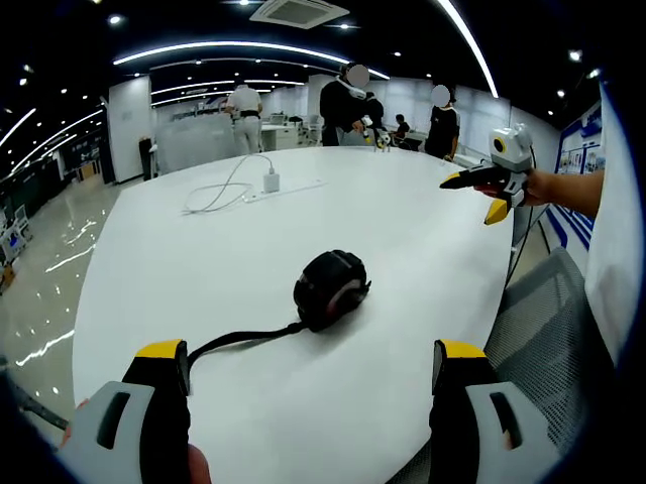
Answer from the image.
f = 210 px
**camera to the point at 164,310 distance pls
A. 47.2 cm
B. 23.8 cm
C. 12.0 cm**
B

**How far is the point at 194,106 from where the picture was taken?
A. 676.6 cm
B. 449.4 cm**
B

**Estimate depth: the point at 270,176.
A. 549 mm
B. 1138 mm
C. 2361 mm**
A

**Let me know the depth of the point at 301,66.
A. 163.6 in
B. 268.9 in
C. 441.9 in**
A

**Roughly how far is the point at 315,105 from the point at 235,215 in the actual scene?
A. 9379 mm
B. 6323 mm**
B

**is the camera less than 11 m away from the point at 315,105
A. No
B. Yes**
B

